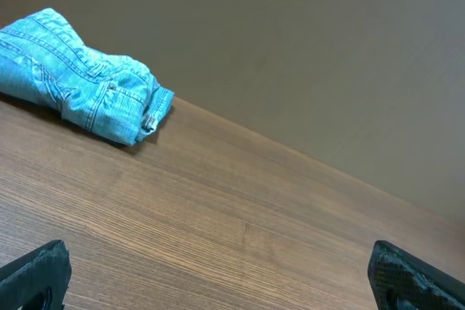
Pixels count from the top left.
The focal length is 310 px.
how much distance between gripper fingers and the denim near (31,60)
Report lengths in inches.
=> 15.7 inches
